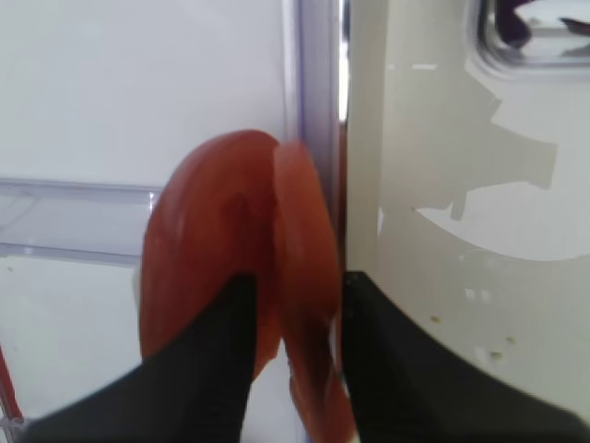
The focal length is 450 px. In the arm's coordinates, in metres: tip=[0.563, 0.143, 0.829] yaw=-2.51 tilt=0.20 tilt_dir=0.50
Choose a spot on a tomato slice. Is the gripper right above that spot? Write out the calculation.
Tomato slice: pixel (306, 240)
Where the gripper would land: (299, 304)
Gap right in the image ≈ 0.003 m
Gap up in the image ≈ 0.025 m
Image right, in the arm's axes = (cos(yaw), sin(yaw)) = (cos(-2.51), sin(-2.51)) = (-0.807, -0.590)
Image up, in the arm's axes = (-sin(yaw), cos(yaw)) = (0.590, -0.807)
Move = gap right × image right + gap up × image up = 0.003 × (-0.807, -0.590) + 0.025 × (0.590, -0.807) = (0.012, -0.022) m
Target = tip + move = (0.563, 0.143) + (0.012, -0.022) = (0.575, 0.121) m
Distance to move = √(0.012² + (-0.022)²) = 0.025 m
Lined up (within 0.02 m)? 0.025 ≥ 0.02, so no
